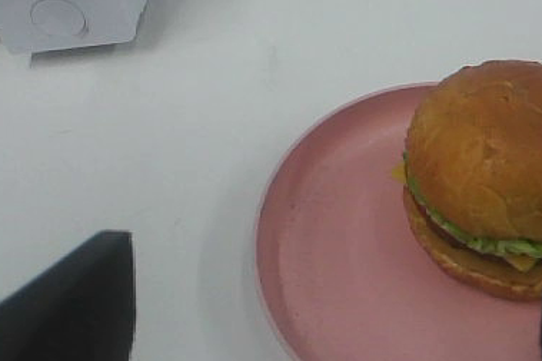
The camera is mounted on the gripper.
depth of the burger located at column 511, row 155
31.6 cm.
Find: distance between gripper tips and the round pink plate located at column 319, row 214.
29.0 cm.
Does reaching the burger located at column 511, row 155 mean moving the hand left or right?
Right.
